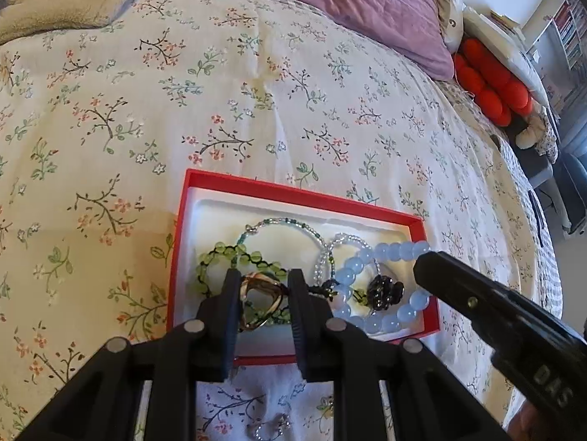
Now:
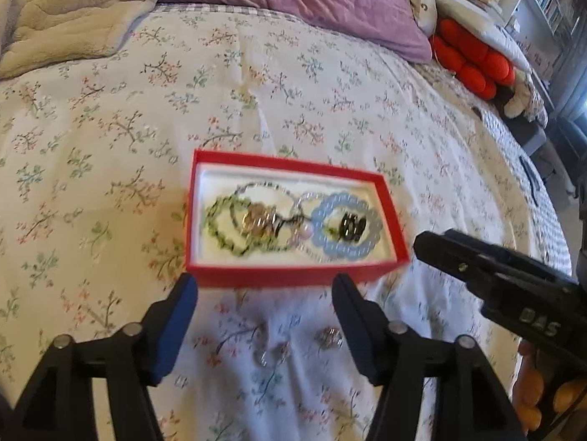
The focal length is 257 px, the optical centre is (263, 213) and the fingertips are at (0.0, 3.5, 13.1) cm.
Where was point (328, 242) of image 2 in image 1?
[356, 316]
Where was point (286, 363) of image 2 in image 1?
[284, 435]
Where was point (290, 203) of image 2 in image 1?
[311, 249]
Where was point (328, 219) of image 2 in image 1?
[356, 281]
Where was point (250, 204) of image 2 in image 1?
[259, 262]
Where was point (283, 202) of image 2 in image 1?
[302, 247]
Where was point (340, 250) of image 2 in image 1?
[369, 326]
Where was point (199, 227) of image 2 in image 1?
[187, 278]
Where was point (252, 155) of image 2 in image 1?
[265, 183]
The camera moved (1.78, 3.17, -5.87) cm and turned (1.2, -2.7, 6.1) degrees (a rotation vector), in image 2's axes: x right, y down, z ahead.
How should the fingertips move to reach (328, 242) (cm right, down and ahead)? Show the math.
In image 1: (356, 316)
Lens distortion: large, but it has little effect on this depth
With the camera's turn undone = (356, 316) rotated by (-1.2, 2.7, -6.1) degrees = (382, 313)
Shift in y = 313 - 242 = 71 px
Pixels from centre = 313 - 213 = 100 px
Depth = (focal length * move down - pixels from centre * move ahead) / shift = (257 * 3.17 - 100 * (-5.87)) / 71 = (814.69 - (-587)) / 71 = 1401.69 / 71 = 19.7 cm
Right of the camera ~ 5.2 cm
Down from the camera ~ 2.3 cm
Offset = (right, down, depth) - fingertips = (5.2, 2.3, 19.7) - (0.0, 3.5, 13.1) = (5.2, -1.2, 6.6) cm
Is that point where the fingertips would close? no
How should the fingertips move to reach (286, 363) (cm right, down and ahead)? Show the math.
In image 1: (284, 435)
Lens distortion: too large to triangulate
Depth ~ 18.0 cm
Right of the camera ~ 1.9 cm
Down from the camera ~ 12.0 cm
Offset = (right, down, depth) - fingertips = (1.9, 12.0, 18.0) - (0.0, 3.5, 13.1) = (1.9, 8.5, 4.9) cm
Is that point where the fingertips would close? no
